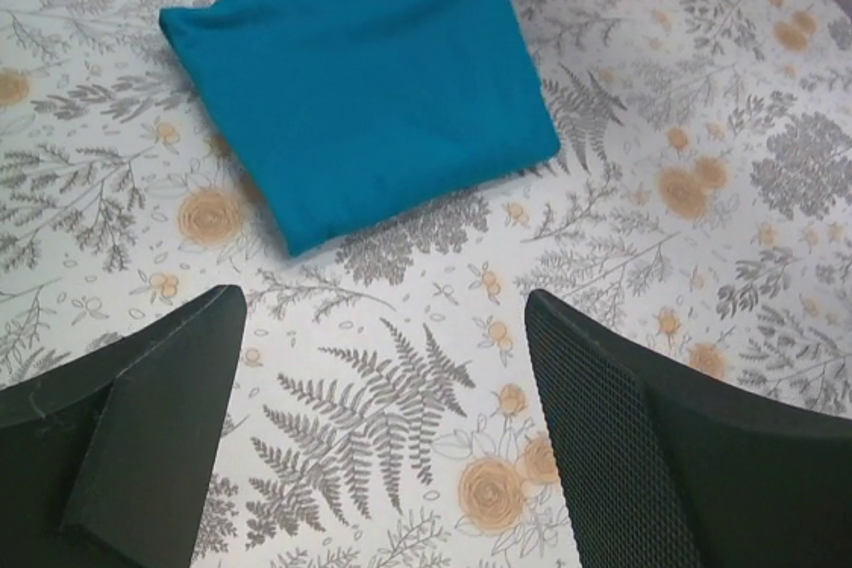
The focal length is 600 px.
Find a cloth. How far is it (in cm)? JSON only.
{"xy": [369, 82], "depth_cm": 41.5}
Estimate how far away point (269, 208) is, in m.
0.388
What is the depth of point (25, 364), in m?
0.315
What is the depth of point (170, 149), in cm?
39.0
